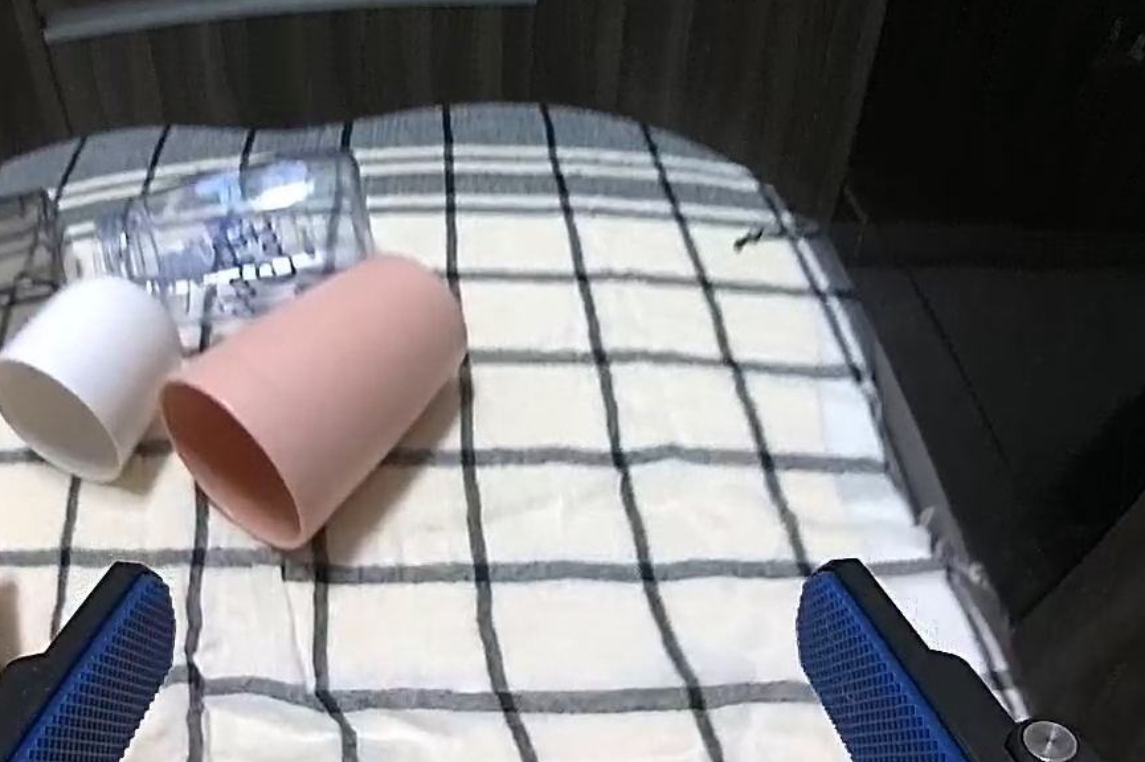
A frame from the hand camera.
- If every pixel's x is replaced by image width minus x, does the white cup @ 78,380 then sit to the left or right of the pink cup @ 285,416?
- Right.
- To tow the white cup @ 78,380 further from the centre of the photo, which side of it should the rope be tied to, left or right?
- Left.
